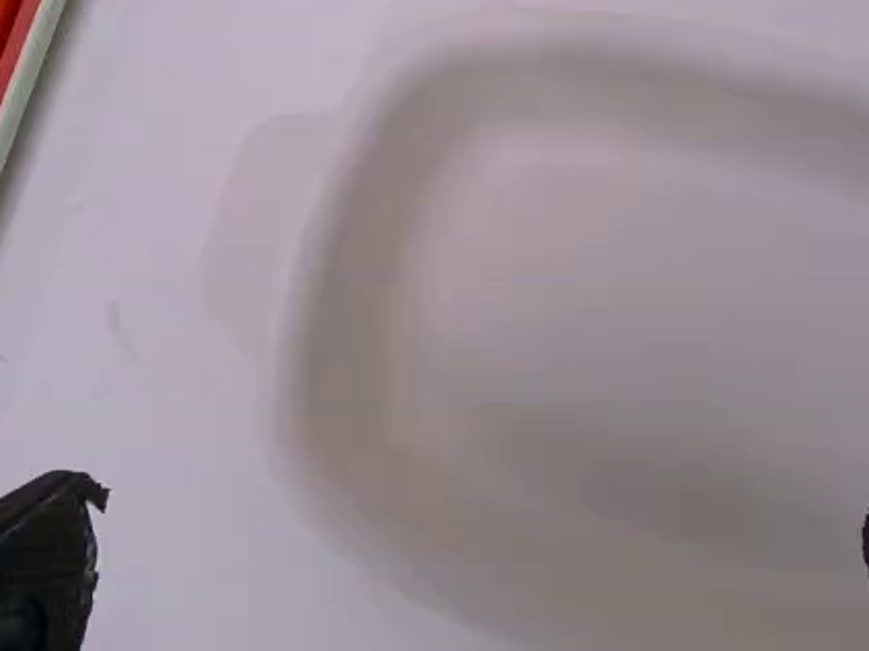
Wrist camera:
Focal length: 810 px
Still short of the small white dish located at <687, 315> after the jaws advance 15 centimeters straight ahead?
no
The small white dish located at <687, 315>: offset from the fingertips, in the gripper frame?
Move the gripper 5.5 centimeters right, 4.7 centimeters down and 11.7 centimeters forward.
